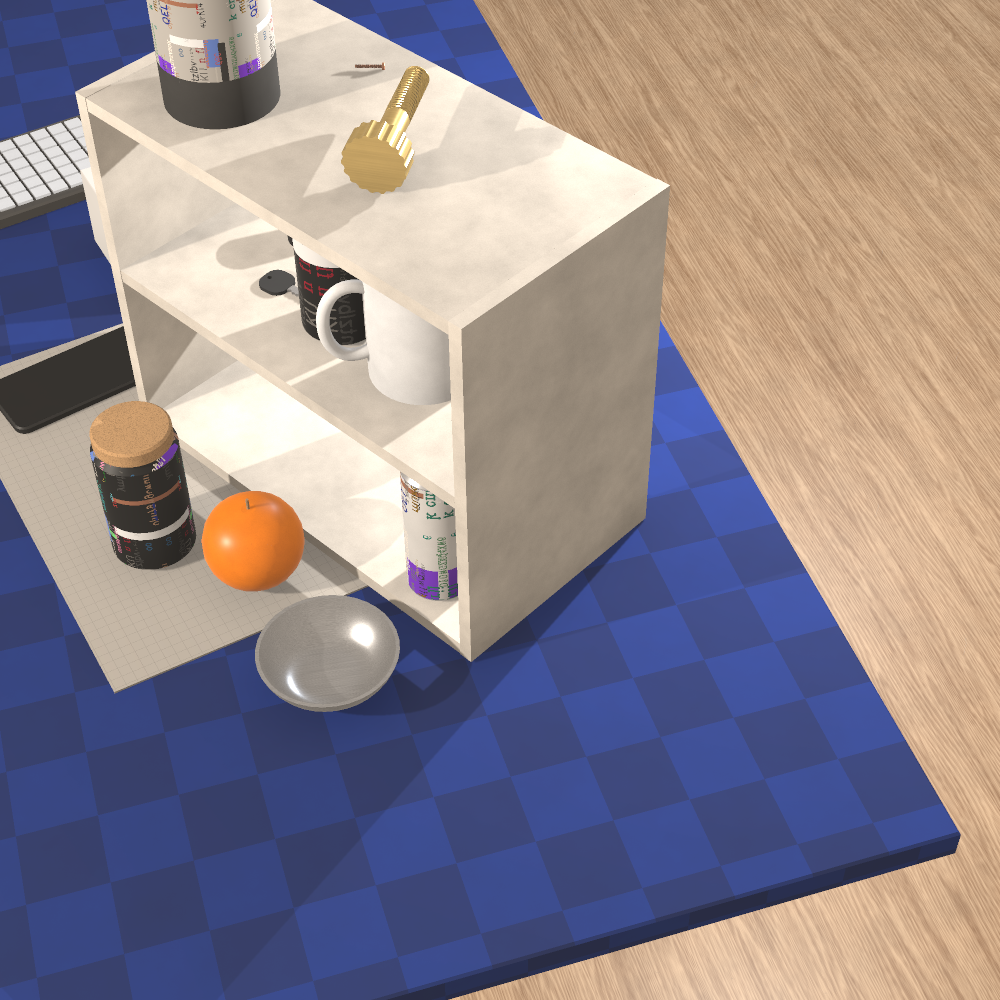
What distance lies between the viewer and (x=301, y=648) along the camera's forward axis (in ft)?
4.629

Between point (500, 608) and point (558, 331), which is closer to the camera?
point (558, 331)

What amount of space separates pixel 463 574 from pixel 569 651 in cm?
13.0

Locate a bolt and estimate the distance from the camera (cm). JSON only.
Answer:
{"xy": [385, 141], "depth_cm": 123.0}

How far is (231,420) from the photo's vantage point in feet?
5.195

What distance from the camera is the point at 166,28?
4.167 ft

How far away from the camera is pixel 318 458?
1.549m

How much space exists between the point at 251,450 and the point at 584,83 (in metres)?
1.815

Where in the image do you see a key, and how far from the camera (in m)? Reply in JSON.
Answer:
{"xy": [278, 283], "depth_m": 1.450}

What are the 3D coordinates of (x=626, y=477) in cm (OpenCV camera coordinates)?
(10.2, -1.8, 144.8)

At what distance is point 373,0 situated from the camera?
210.4 cm

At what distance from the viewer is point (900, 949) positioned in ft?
6.505

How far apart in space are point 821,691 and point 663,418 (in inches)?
12.83

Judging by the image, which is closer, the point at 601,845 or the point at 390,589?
the point at 601,845

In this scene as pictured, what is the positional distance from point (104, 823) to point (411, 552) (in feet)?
1.014

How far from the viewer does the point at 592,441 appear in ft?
4.504

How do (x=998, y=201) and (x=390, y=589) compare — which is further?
(x=998, y=201)

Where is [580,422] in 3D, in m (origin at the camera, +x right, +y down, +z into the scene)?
(0.060, -0.058, 1.343)

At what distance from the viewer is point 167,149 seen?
130.5 centimetres
